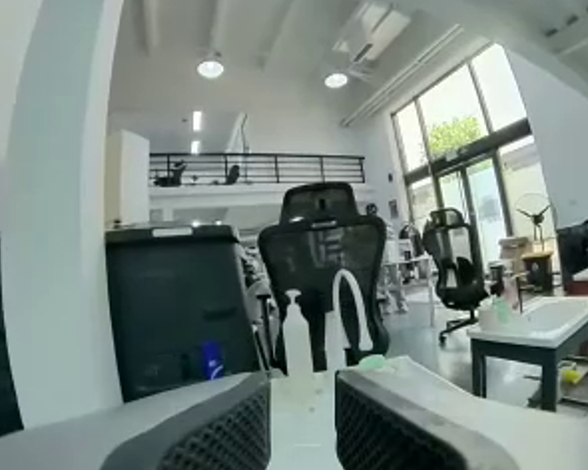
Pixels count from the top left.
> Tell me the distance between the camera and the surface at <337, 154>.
7.44 metres.
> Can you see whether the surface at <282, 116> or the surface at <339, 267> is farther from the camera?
The surface at <282, 116>.
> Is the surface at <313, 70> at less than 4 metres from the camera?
No.
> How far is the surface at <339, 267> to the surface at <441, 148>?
6.14 metres.
